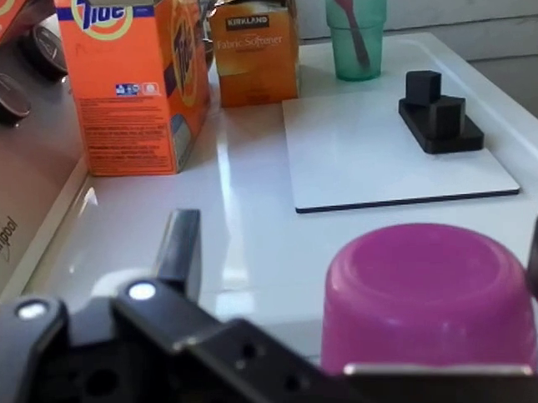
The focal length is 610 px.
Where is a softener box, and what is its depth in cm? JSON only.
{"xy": [255, 66], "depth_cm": 80.8}
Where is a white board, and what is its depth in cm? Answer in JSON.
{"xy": [343, 157], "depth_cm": 63.8}
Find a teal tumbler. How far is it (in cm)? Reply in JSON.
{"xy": [373, 32], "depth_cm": 86.1}
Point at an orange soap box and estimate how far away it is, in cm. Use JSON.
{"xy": [126, 120], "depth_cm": 63.5}
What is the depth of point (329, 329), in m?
0.182
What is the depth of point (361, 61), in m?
0.876
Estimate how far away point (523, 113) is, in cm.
70.1
